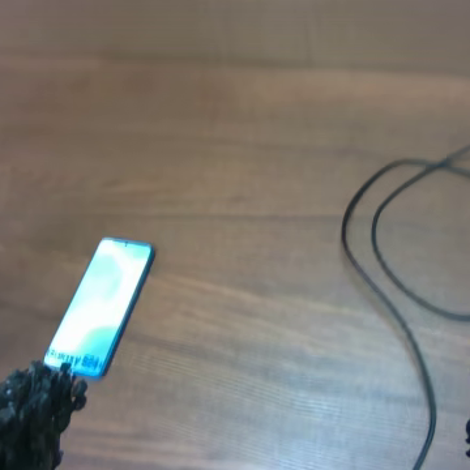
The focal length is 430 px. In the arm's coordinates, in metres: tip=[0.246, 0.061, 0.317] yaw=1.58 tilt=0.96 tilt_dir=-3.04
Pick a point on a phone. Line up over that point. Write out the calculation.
Phone: pixel (84, 345)
Where the gripper would land: (321, 457)
Gap right in the picture ≈ -0.252 m
Gap up in the picture ≈ 0.105 m
Picture right, in the arm's axes = (cos(yaw), sin(yaw)) = (cos(1.58), sin(1.58)) = (-0.009, 1.000)
Picture up, in the arm's axes = (-sin(yaw), cos(yaw)) = (-1.000, -0.009)
Move = gap right * picture right + gap up * picture up = -0.252 * (-0.009, 1.000) + 0.105 * (-1.000, -0.009) = (-0.103, -0.253) m
Goal = tip + move = (0.246, 0.061) + (-0.103, -0.253) = (0.143, -0.192) m
Length of the move = sqrt((-0.103)^2 + (-0.253)^2) = 0.273 m
Lined up already (within 0.02 m)? 0.273 >= 0.02, so no
